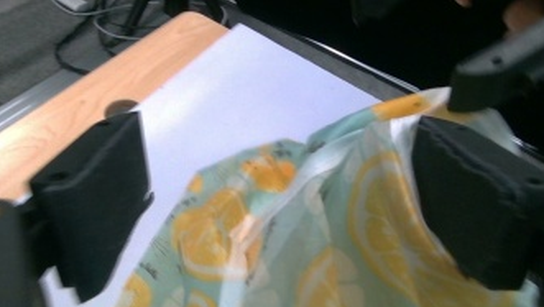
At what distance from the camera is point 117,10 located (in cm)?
153.5

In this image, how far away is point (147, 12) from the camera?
5.218ft

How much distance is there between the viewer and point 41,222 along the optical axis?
69mm

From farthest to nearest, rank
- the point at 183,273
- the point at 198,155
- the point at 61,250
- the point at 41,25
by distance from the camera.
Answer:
the point at 41,25 > the point at 198,155 > the point at 183,273 > the point at 61,250

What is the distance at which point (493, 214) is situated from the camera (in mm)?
73

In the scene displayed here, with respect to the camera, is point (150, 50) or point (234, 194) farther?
point (150, 50)

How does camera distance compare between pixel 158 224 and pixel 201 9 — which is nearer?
pixel 158 224

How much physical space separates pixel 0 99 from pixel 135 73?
37.82 inches

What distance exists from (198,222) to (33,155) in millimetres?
213

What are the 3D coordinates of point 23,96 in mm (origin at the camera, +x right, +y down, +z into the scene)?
(-845, -196, 1171)

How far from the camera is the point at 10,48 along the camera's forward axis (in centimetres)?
128.6

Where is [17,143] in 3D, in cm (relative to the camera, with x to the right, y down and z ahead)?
(-29.2, -1.1, 39.1)

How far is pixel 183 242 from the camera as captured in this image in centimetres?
32.9

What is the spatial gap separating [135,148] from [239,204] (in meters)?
0.273

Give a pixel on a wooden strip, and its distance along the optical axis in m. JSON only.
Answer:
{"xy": [68, 112], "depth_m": 0.433}

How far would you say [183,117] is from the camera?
17.43 inches

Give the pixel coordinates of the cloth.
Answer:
[316, 250]

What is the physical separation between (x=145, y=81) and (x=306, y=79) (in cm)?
23.3

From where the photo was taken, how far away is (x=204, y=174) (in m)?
0.394
